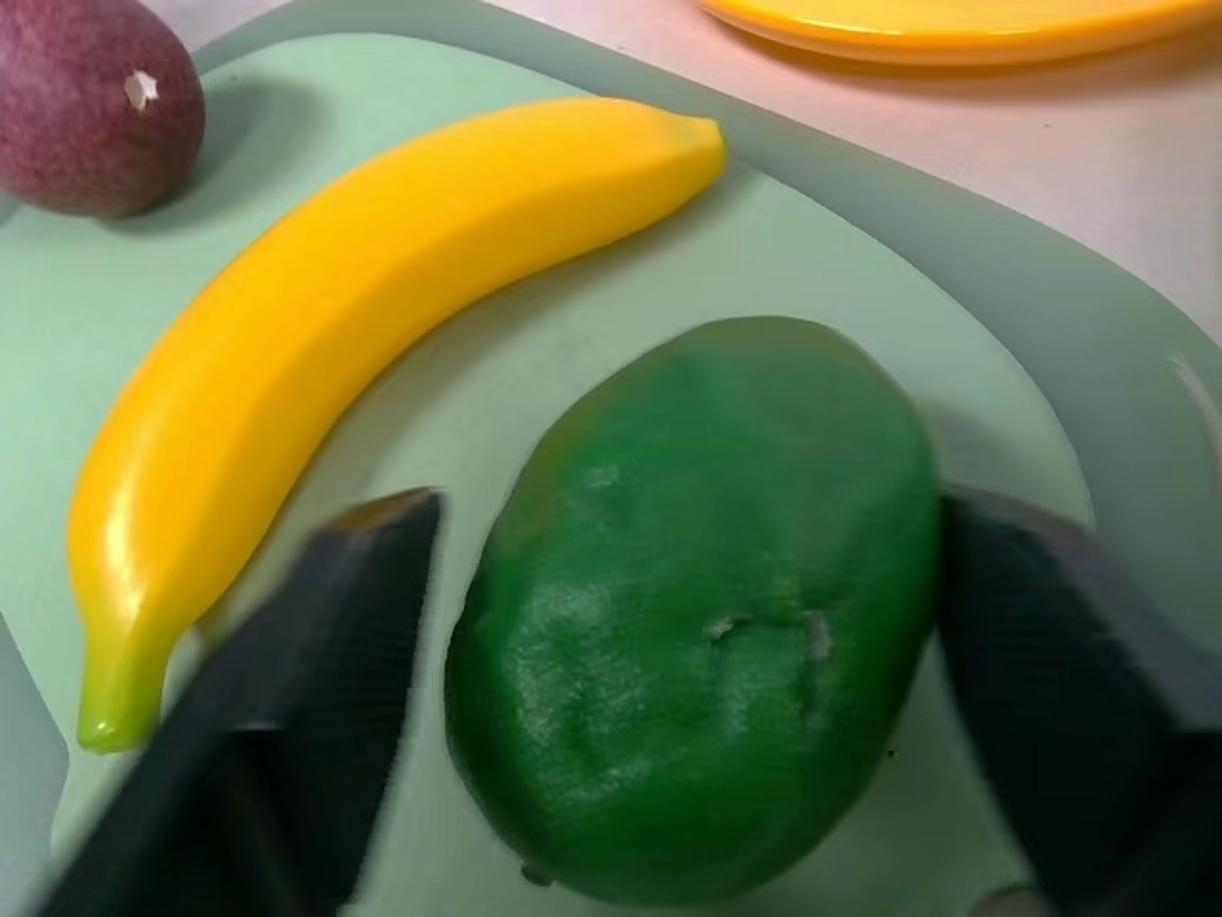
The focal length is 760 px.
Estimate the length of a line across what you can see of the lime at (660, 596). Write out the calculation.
True span ≈ 4.9 cm
Endpoints: (488, 535), (909, 684)
Span in pixels = √((909 - 488)² + (684 - 535)²) = 447 px
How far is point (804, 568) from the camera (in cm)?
7.6
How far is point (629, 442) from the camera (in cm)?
8.6
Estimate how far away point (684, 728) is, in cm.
7.2
